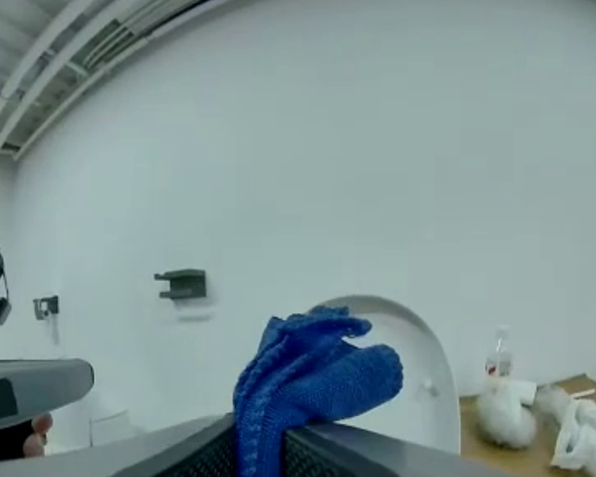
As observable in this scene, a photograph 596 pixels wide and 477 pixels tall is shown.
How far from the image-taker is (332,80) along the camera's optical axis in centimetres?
95.3

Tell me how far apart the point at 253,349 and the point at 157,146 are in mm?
1068

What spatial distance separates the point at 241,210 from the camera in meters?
0.915

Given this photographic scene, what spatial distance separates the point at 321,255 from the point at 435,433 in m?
0.578

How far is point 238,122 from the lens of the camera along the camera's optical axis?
101.0 cm

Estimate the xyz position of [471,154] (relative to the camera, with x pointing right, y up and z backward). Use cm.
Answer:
(58.1, 29.7, -77.6)

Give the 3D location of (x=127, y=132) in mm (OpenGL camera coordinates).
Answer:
(-937, 654, -1209)

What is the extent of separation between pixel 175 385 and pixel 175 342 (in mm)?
190

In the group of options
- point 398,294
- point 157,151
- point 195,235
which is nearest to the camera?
point 398,294

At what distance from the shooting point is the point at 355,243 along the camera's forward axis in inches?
31.27

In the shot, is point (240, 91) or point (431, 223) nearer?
point (431, 223)

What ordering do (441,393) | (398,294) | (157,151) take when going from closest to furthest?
(441,393), (398,294), (157,151)

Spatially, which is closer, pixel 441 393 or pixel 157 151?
pixel 441 393

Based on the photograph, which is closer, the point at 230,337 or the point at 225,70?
the point at 230,337

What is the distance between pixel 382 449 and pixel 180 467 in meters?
0.063

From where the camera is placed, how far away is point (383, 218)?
792mm

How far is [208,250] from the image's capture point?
2.996 feet

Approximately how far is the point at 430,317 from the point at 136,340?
1185 millimetres

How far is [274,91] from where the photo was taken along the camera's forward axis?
1002mm

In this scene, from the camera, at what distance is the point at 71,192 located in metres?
1.273

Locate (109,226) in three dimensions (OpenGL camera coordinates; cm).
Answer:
(-98.2, 10.1, -109.7)

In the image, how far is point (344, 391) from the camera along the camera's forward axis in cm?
8.8

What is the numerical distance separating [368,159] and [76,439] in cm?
147.8
